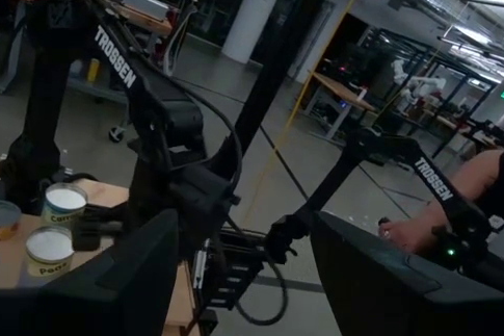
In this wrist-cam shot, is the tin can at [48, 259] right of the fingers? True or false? false
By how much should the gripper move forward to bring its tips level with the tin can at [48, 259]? About 0.286 metres.
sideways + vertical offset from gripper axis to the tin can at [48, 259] Left: 0.243 metres, down: 0.211 metres.
